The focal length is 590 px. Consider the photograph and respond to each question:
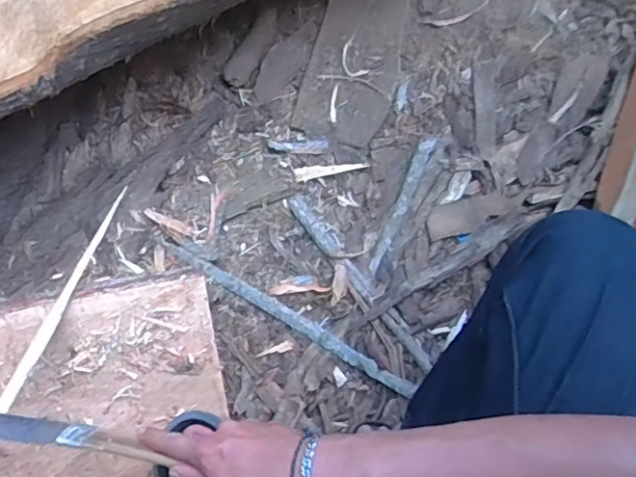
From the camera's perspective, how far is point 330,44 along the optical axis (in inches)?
39.57

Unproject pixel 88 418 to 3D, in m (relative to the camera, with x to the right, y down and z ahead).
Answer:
(-0.264, 0.207, 0.649)

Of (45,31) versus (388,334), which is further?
(388,334)

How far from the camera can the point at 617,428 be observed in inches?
15.63

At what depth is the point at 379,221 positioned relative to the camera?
965mm

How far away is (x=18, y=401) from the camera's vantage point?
63.1 centimetres

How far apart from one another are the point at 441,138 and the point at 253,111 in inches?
12.13

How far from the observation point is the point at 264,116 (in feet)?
3.214

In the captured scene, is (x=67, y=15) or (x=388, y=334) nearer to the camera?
(x=67, y=15)

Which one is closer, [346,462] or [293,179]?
[346,462]

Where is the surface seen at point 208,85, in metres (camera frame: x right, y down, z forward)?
(-0.181, -0.250, 0.970)

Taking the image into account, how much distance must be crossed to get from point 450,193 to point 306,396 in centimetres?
39.7

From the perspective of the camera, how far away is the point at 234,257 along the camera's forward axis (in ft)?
3.007

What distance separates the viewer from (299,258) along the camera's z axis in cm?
93.2

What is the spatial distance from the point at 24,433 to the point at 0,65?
1.315ft

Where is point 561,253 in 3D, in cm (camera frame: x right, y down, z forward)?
(20.4, 1.4, 52.0)

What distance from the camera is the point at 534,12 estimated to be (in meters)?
1.089

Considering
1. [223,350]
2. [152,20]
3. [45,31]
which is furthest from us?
[223,350]

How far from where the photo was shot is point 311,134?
972 mm

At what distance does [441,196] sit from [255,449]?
631 mm

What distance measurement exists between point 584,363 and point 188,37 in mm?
793

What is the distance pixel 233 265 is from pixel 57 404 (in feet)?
1.146

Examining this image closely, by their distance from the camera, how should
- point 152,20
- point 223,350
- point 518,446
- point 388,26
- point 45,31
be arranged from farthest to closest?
point 388,26
point 223,350
point 152,20
point 45,31
point 518,446
